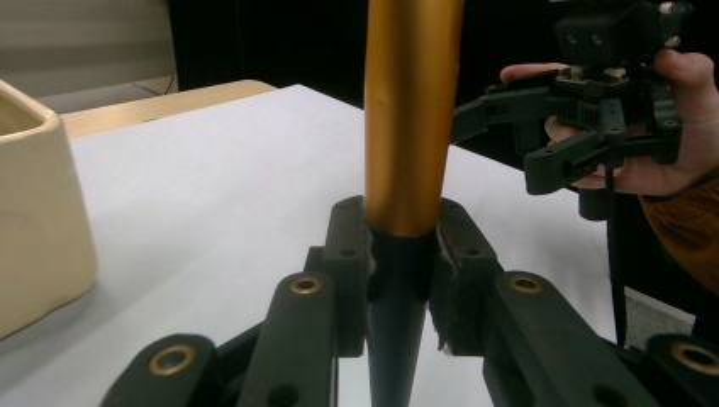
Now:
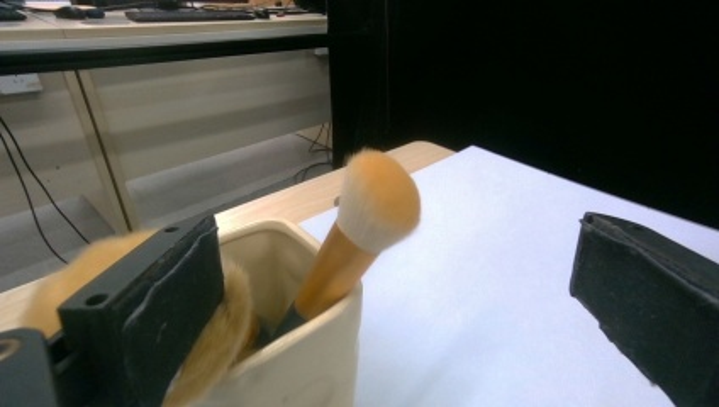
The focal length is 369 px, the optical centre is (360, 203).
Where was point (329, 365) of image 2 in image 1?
[21, 200]
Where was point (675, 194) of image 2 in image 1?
[474, 141]
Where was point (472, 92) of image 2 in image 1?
[320, 47]
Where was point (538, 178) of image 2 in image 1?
[348, 112]
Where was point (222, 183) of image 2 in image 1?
hidden
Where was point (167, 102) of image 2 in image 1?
out of view
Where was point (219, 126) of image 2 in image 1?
[25, 63]
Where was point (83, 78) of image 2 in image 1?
out of view
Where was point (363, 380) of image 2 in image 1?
[121, 258]
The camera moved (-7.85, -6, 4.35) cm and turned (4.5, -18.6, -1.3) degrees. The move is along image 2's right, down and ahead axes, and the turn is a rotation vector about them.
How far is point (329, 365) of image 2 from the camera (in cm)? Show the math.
In image 1: (21, 200)
Lens distortion: small
With the camera's turn undone = (21, 200) rotated by (-4.5, 18.6, 1.3) degrees = (195, 222)
Parallax in y = 222 - 365 = -143 px
Pixels from centre = 222 - 203 = 19 px
Depth = (focal length · move down - pixels from centre · move ahead) / parallax = (369 · (-6) - 19 · 4.35) / (-143) = (-2214 - 82.65) / (-143) = -2296.65 / (-143) = 16.1 cm
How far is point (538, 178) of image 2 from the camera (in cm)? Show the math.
In image 1: (348, 112)
Lens distortion: small
With the camera's turn undone = (348, 112) rotated by (-4.5, 18.6, 1.3) degrees = (472, 140)
Parallax in x = 472 - 538 = -66 px
Pixels from centre = 472 - 360 = 112 px
Depth = (focal length · move right - pixels from centre · move ahead) / parallax = (369 · (-7.85) - 112 · 4.35) / (-66) = (-2896.65 - 487.2) / (-66) = -3383.85 / (-66) = 51.3 cm
